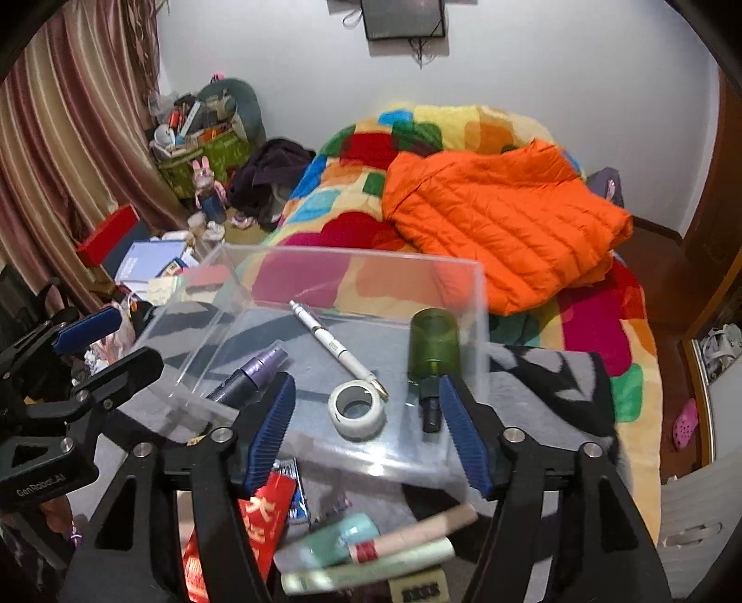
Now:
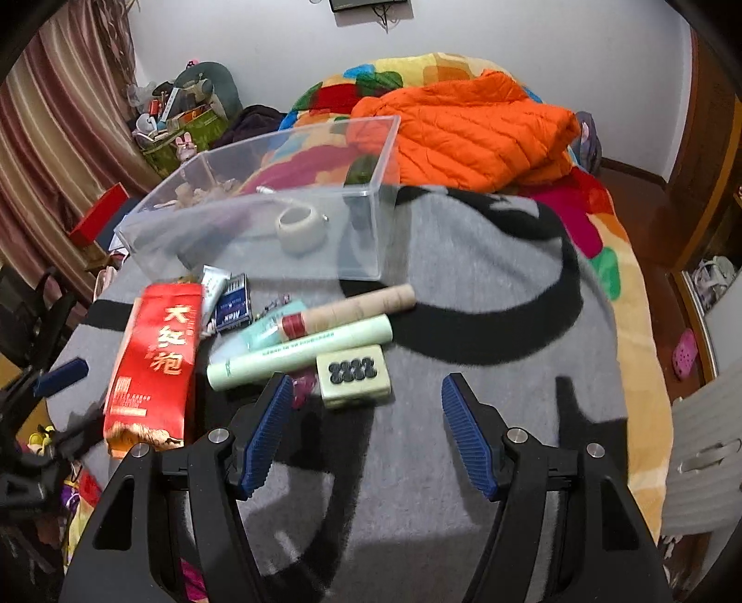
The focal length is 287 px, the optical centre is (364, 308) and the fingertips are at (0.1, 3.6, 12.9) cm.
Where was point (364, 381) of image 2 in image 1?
[429, 597]
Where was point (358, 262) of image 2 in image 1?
[422, 463]
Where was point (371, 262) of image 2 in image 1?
[436, 466]
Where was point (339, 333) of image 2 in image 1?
[408, 559]
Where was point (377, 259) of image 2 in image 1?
[443, 464]
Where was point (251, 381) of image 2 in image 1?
[324, 593]
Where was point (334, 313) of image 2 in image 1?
[404, 543]
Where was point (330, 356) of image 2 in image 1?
[402, 582]
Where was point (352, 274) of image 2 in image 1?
[416, 480]
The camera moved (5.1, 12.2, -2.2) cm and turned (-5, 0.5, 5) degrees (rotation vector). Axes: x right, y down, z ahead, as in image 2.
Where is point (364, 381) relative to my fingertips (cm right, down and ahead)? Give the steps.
Match in image 1: (429, 597)
Lens distortion: too large to triangulate
Depth by eye ≈ 13.3 cm
Right of the camera = (x − centre x) × depth ÷ focal length = (364 − 364) × 13.3 ÷ 287 = 0.0 cm
Down from the camera = (y − centre y) × depth ÷ focal length = (381 − 308) × 13.3 ÷ 287 = 3.4 cm
From the fingertips = (right, down, depth) − fingertips = (0.0, 3.4, 13.3) − (0.1, 3.6, 12.9) = (-0.1, -0.2, 0.4) cm
Would the fingertips close on that exact spot? yes
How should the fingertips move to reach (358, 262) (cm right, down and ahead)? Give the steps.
Match in image 1: (422, 463)
Lens distortion: too large to triangulate
Depth by eye ≈ 18.6 cm
Right of the camera = (x − centre x) × depth ÷ focal length = (358 − 364) × 18.6 ÷ 287 = -0.4 cm
Down from the camera = (y − centre y) × depth ÷ focal length = (262 − 308) × 18.6 ÷ 287 = -3.0 cm
From the fingertips = (right, down, depth) − fingertips = (-0.4, -3.0, 18.6) − (0.1, 3.6, 12.9) = (-0.5, -6.6, 5.7) cm
Would the fingertips close on that exact spot? no
